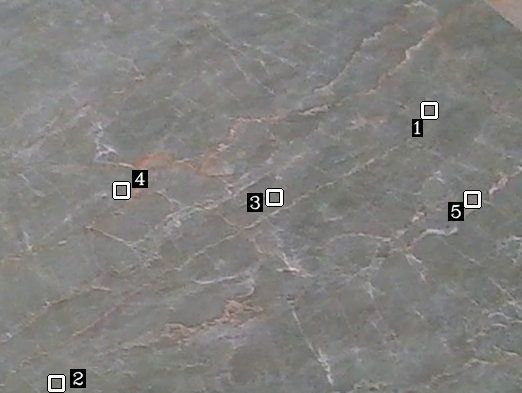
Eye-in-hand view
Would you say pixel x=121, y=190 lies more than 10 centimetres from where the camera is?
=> yes
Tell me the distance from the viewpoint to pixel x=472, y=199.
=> Somewhere near 24.3 centimetres.
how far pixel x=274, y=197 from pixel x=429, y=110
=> 8.9 centimetres
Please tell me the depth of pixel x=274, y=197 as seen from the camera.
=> Its depth is about 24.2 centimetres.
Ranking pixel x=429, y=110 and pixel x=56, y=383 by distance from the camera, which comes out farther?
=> Pixel x=429, y=110 is farther.
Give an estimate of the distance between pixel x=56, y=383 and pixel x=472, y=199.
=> roughly 17.6 centimetres
